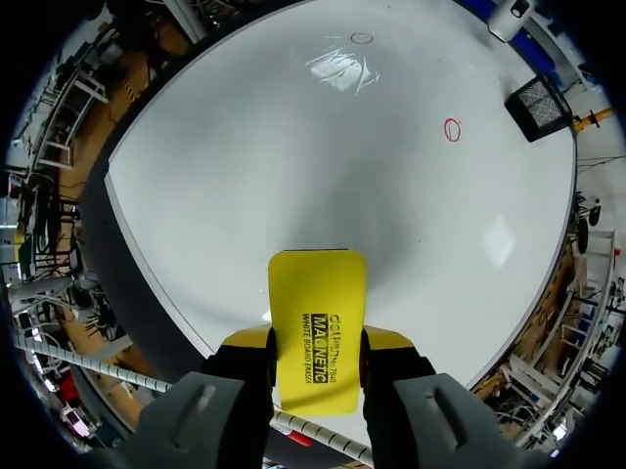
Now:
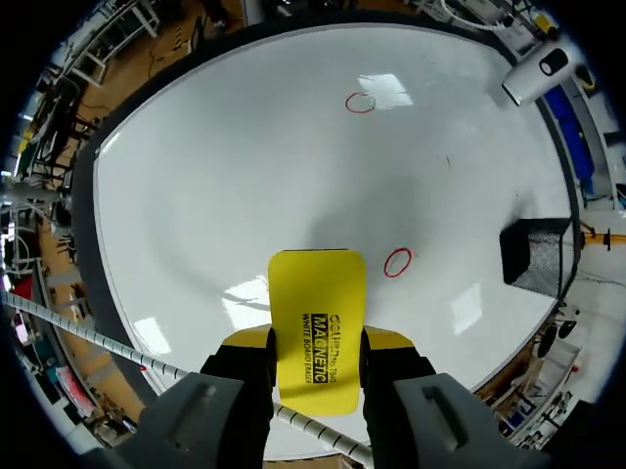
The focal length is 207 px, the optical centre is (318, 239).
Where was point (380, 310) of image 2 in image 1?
[463, 170]
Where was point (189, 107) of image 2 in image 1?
[210, 78]
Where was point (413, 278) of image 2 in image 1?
[469, 140]
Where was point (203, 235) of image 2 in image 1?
[277, 155]
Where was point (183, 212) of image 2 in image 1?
[243, 147]
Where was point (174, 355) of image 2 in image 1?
hidden
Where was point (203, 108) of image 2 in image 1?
[228, 72]
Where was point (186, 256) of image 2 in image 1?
[260, 185]
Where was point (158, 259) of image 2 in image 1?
[222, 209]
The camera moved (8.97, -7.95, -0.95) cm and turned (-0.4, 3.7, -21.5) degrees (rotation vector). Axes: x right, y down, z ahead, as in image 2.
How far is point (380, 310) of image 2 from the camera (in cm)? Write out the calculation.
Match in image 1: (463, 170)
Lens distortion: too large to triangulate
Depth ≈ 17.7 cm
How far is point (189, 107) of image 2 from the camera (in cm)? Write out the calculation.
Match in image 1: (210, 78)
Lens distortion: too large to triangulate
Depth ≈ 16.7 cm
